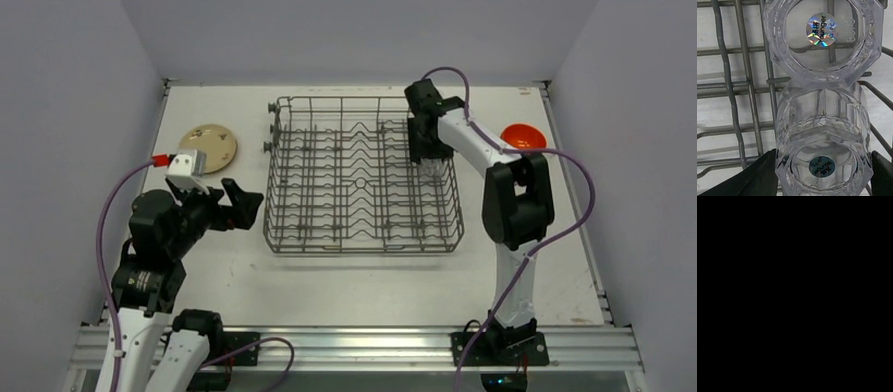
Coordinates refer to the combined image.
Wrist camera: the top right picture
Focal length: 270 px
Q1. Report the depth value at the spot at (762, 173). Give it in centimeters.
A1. Its depth is about 11.0 centimeters.

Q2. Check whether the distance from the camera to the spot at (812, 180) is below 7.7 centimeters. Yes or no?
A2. No

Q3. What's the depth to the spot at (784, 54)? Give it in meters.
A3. Looks like 0.111 meters.

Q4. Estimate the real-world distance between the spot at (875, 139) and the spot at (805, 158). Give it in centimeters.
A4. Roughly 10.7 centimeters in a straight line.

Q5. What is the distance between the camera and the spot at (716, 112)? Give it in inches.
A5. It's about 7.7 inches away.

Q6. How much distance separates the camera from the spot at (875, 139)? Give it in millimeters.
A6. I'd estimate 212 millimeters.

